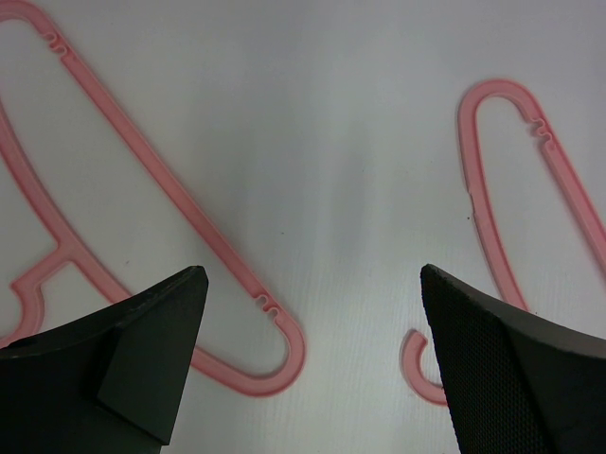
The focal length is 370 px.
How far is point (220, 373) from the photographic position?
31.8 cm

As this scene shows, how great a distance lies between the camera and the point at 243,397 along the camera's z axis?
0.320 meters

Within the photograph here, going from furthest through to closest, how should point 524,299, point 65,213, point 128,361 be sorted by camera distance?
point 524,299, point 65,213, point 128,361

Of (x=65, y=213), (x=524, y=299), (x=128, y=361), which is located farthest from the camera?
(x=524, y=299)

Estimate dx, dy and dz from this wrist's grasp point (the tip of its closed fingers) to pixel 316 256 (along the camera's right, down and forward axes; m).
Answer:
(0.007, 0.007, 0.180)

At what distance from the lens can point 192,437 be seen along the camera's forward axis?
316 mm

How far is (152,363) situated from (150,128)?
0.272m

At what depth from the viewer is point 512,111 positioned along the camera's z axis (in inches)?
13.73

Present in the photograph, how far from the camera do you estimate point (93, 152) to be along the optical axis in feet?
1.051

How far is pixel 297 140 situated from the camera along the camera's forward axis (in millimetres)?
333

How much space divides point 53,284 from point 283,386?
0.216 m

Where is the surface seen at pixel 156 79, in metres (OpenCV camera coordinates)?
(-0.135, -0.132, 0.327)

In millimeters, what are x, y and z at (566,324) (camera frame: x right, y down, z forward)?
(243, 91, 343)

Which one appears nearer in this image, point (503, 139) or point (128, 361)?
point (128, 361)

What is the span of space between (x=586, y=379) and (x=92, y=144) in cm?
36.4

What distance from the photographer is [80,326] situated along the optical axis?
0.288 ft

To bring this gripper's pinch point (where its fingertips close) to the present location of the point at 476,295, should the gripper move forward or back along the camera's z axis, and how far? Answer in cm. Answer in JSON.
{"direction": "back", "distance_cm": 4.4}

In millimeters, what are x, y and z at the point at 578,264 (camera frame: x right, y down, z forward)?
(256, 35, 346)

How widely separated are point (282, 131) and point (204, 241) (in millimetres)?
119

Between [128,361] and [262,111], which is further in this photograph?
[262,111]

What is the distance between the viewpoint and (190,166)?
0.326 meters

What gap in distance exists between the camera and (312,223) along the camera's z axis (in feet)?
1.085

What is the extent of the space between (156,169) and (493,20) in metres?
0.346

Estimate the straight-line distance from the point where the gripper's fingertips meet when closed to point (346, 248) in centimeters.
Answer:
18.6

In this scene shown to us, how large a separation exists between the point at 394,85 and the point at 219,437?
0.352 meters

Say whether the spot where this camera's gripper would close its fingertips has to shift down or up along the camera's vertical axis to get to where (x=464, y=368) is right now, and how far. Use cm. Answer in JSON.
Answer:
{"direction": "down", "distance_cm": 2.2}

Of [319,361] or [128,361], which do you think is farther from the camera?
[319,361]
